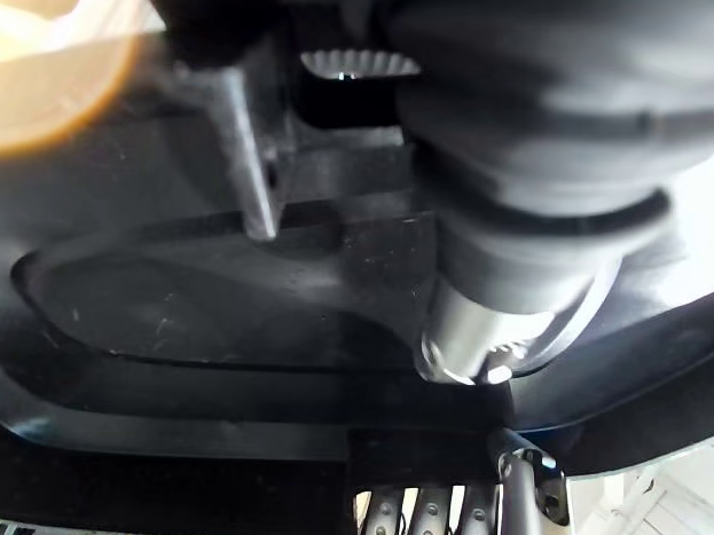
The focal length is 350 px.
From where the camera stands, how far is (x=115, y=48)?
0.130 metres

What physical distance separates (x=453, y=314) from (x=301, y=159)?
63 mm

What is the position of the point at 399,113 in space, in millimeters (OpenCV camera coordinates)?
(10, -34, 78)

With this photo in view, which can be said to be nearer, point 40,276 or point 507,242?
point 507,242

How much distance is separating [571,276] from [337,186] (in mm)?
71

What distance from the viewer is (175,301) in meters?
0.143

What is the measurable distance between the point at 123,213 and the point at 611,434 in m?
0.292

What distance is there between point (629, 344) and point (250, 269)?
171 mm

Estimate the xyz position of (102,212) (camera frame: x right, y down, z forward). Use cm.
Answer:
(-10.7, -2.3, 15.1)

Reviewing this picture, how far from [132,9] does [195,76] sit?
81 mm

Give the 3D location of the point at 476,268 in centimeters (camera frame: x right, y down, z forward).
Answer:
(2.9, 0.0, 8.2)

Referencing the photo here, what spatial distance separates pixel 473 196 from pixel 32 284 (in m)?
0.161

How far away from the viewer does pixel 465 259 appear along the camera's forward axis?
0.269ft

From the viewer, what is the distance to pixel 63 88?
0.140m

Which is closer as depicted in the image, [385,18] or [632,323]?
[385,18]

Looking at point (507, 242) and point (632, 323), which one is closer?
point (507, 242)

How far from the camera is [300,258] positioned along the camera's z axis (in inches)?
4.71

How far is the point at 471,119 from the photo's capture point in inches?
2.51

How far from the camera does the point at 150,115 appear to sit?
0.144 m

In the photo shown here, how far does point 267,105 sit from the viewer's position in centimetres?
6.4

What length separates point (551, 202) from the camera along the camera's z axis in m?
0.065
